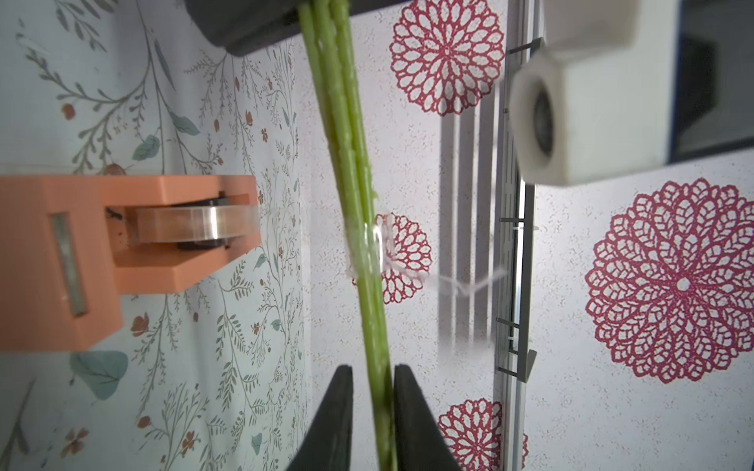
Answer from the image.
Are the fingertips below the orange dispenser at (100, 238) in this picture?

Yes.

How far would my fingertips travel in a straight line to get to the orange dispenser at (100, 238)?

Around 94 mm, I'd say.

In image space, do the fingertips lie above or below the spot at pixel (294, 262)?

The fingertips appear below the spot at pixel (294, 262) in the picture.

